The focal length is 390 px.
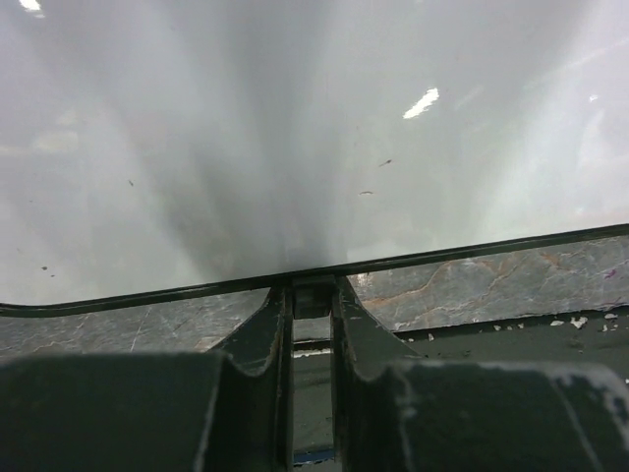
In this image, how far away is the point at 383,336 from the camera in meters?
0.089

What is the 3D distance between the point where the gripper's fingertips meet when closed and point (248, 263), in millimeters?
27

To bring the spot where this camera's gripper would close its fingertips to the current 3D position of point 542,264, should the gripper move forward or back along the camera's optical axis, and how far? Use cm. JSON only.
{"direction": "forward", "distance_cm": 2.0}

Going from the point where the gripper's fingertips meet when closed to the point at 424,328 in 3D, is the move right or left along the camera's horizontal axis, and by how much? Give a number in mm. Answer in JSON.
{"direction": "right", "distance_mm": 49}

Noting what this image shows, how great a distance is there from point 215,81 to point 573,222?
157 millimetres

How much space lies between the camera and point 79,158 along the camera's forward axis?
0.126 m

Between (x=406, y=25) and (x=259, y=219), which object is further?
(x=259, y=219)

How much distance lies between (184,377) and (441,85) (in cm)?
12.6

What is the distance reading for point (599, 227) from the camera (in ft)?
0.547

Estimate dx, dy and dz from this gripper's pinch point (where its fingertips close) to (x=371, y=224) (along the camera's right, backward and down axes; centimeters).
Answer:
(2.2, -0.2, -2.4)

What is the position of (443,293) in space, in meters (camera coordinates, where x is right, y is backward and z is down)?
(0.053, -0.167, 0.024)

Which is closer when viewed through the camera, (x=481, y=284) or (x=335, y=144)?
(x=335, y=144)

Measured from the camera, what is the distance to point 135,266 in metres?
0.144

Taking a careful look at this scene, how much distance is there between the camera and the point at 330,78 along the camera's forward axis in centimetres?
12.5

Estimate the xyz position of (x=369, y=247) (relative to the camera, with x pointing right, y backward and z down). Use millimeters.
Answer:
(19, -155, 4)

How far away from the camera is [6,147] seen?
0.121 metres

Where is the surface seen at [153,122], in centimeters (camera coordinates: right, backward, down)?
(-5.4, -12.5, -3.7)

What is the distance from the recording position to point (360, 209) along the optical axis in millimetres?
148

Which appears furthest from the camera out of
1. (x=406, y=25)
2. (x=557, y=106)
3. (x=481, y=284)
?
(x=481, y=284)

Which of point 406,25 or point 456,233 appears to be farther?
point 456,233

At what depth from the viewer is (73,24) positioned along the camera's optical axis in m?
0.107

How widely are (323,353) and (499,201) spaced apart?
0.098m

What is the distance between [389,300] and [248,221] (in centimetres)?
6.8

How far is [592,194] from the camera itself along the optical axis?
16.2 centimetres

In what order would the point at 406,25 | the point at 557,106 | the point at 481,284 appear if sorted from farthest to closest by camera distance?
the point at 481,284
the point at 557,106
the point at 406,25

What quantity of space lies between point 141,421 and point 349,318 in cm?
7.4

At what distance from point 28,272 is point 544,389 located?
0.166 metres
